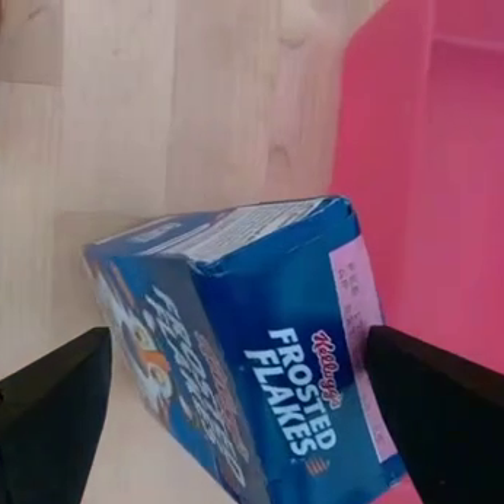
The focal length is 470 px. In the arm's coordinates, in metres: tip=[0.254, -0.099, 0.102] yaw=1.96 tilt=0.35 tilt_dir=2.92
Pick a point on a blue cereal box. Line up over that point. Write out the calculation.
Blue cereal box: pixel (249, 350)
Going straight down, the gripper lands at: (236, 346)
Gap right in the image ≈ -0.002 m
Gap up in the image ≈ 0.003 m
Image right, in the arm's axes = (cos(yaw), sin(yaw)) = (cos(1.96), sin(1.96)) = (-0.379, 0.925)
Image up, in the arm's axes = (-sin(yaw), cos(yaw)) = (-0.925, -0.379)
Move = gap right × image right + gap up × image up = -0.002 × (-0.379, 0.925) + 0.003 × (-0.925, -0.379) = (-0.002, -0.003) m
Target = tip + move = (0.254, -0.099) + (-0.002, -0.003) = (0.252, -0.102) m
Length of the move = √((-0.002)² + (-0.003)²) = 0.004 m
Lined up to begin with (within 0.02 m)? 0.004 < 0.02, so yes
